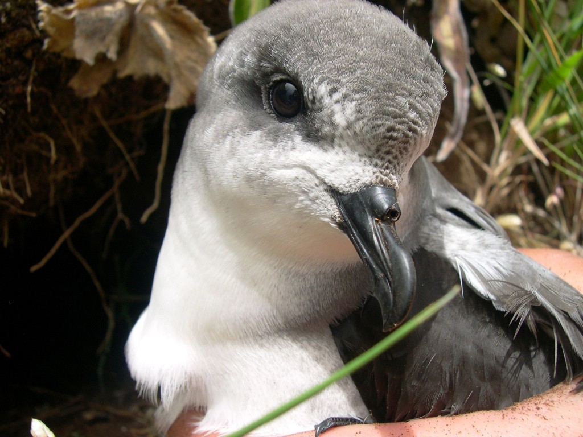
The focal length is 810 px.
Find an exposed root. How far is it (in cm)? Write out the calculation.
Pixel: (160, 168)
Endpoints: (147, 221), (170, 110)
Size in pixels = sqrt((170 - 147)^2 + (221 - 110)^2) = 113 px
True size: about 4.0 cm
Distance from the camera = focal length * true size / size in pixels = 810 * 4.0 / 113 = 28.7 cm
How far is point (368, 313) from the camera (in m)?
0.21
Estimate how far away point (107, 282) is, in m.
0.34
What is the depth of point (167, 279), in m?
0.22
